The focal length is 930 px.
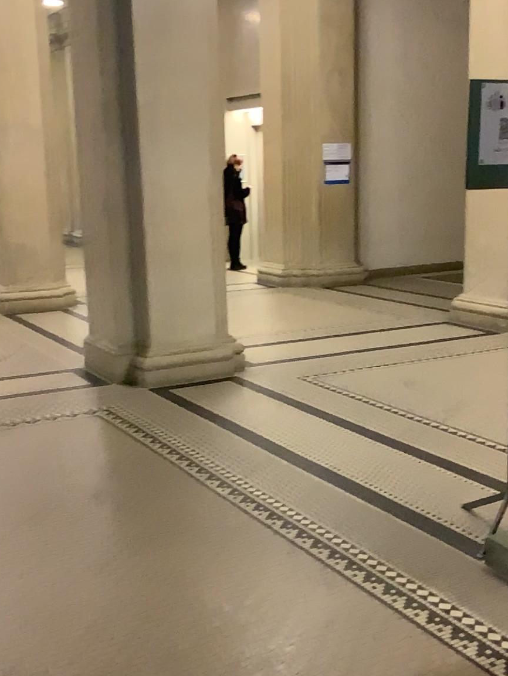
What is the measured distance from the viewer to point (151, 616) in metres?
3.21

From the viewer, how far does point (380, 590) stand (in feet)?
11.0

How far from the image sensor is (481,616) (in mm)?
3116

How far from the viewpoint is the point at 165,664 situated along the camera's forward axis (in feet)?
9.48

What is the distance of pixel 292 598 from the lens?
3307 mm

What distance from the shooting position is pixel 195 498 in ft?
14.3
